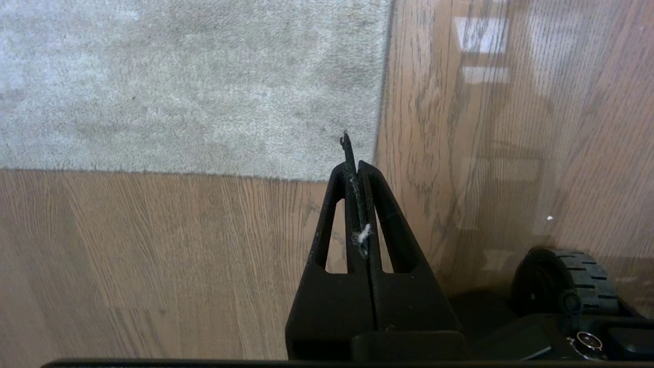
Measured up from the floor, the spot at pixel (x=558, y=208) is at 0.0 cm.
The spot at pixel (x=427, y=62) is 0.0 cm above the floor.
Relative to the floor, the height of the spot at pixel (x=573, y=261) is 8.1 cm.
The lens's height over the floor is 46.6 cm.
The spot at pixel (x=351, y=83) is 1.8 cm above the floor.
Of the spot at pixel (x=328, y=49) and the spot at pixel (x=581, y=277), the spot at pixel (x=581, y=277) is higher.
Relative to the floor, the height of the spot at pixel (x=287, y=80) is 1.7 cm.
